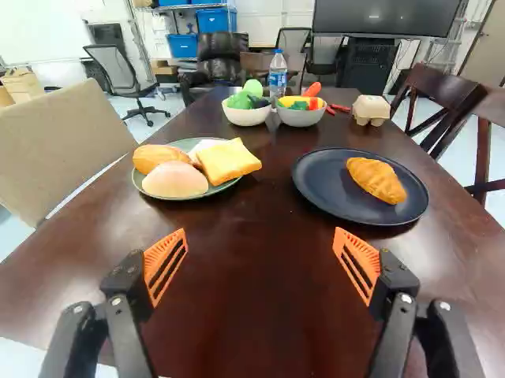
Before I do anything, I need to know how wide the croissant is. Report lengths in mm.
70
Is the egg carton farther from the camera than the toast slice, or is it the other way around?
egg carton
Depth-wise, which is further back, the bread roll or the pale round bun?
bread roll
